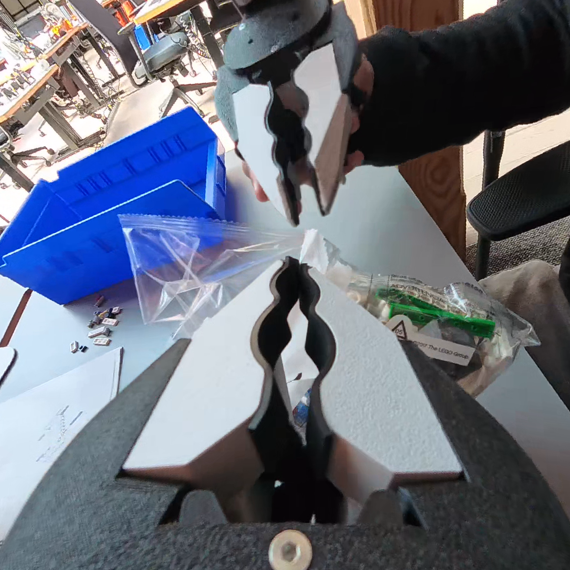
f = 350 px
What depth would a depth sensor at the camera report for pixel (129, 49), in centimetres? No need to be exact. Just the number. 292
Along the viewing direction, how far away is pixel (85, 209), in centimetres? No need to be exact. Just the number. 62
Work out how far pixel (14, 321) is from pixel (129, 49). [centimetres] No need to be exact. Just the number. 312
